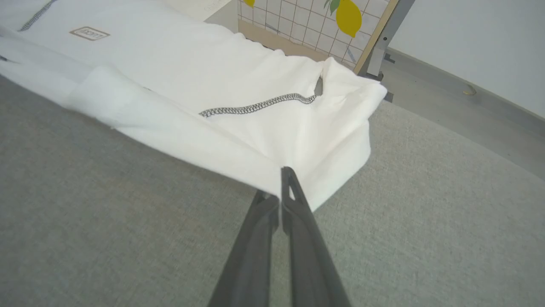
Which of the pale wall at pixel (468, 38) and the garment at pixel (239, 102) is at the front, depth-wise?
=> The garment.
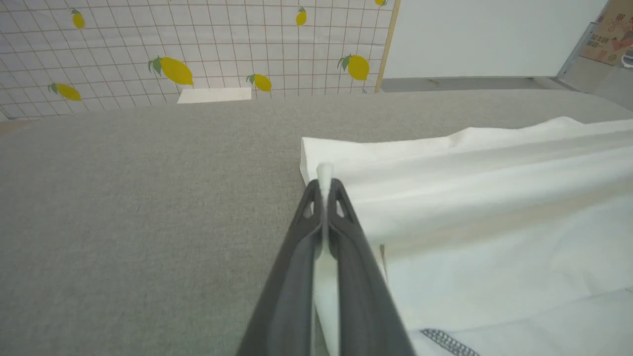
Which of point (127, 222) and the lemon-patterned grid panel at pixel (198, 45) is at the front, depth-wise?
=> Point (127, 222).
